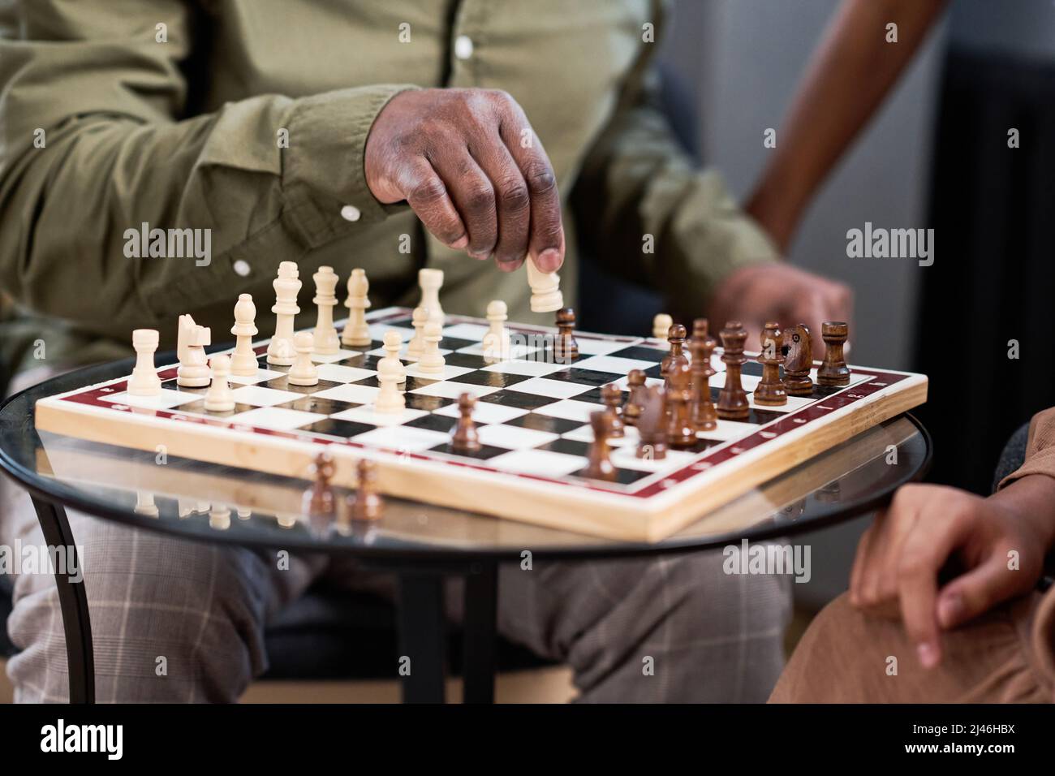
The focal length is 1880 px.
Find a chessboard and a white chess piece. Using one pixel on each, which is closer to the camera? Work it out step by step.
Chessboard: at (505, 421), depth ≈ 106.5 cm
White chess piece: at (284, 315), depth ≈ 120.6 cm
Compare the depths: 106.5 < 120.6
Closer to the camera: chessboard
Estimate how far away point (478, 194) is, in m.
1.117
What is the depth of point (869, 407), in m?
1.118
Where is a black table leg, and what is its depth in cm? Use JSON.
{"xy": [71, 603], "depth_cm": 114.4}
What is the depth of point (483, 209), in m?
1.123
